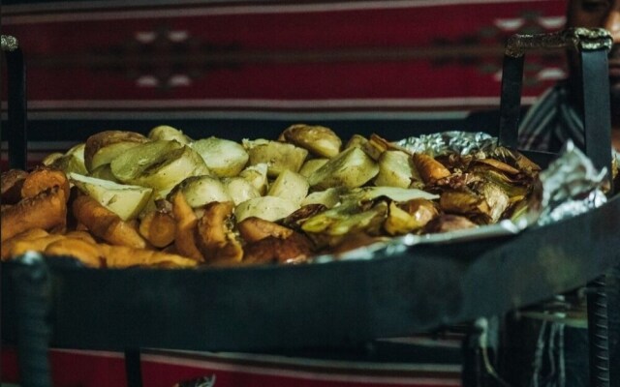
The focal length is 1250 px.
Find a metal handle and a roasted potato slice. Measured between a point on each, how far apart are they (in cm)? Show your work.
Metal handle: pixel (588, 80), depth ~ 102.0 cm
Roasted potato slice: pixel (158, 164), depth ~ 112.0 cm
Difference in the image plane ~ 36.9 cm
Depth difference = 112.0 - 102.0 = 10.0 cm
Distance = sqrt(difference in the image plane**2 + depth difference**2) = sqrt(36.9**2 + 10.0**2) = 38.2 cm
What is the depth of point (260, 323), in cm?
87.7
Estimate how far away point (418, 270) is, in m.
0.890
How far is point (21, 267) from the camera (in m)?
0.876
